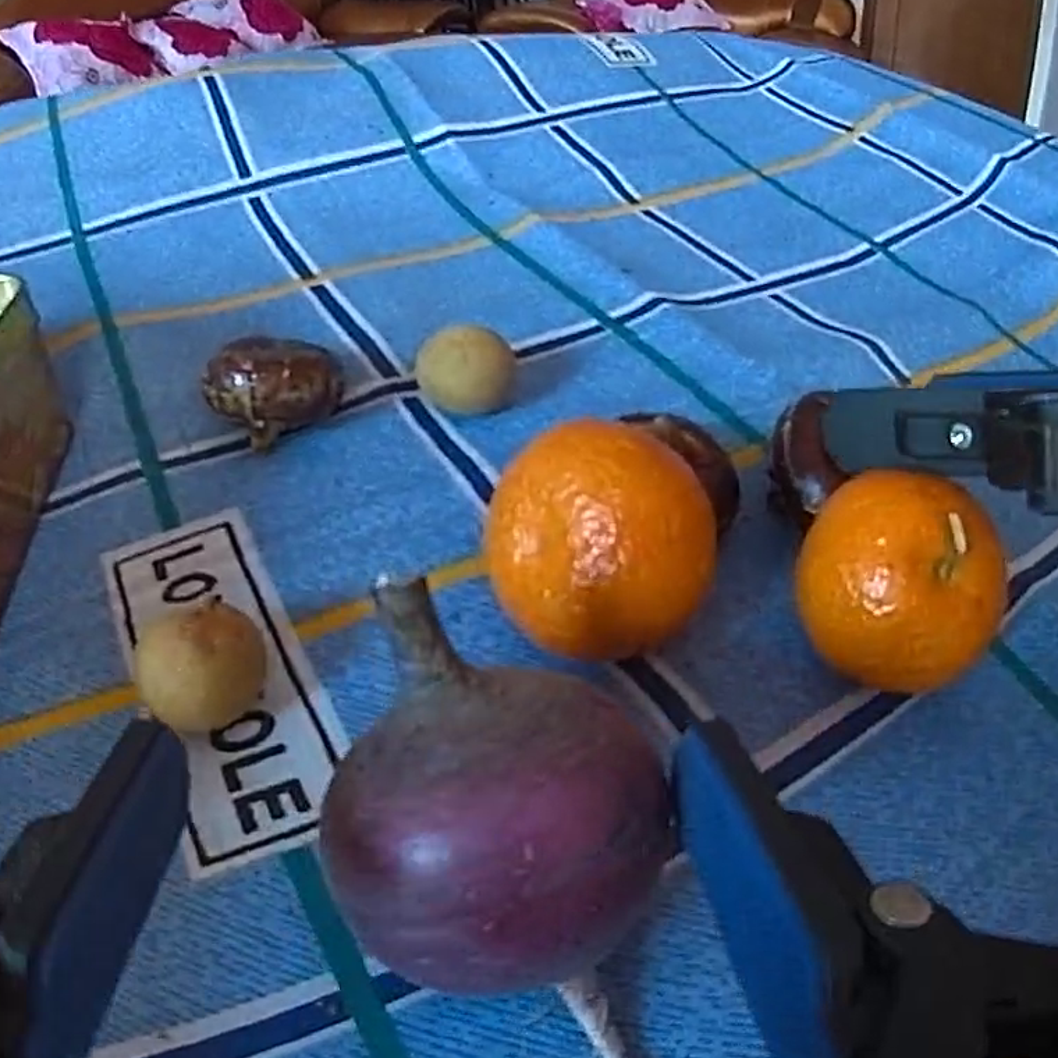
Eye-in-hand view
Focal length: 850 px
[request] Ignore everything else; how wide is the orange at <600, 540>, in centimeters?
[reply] 4.5
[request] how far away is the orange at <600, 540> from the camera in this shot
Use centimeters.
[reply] 15.1
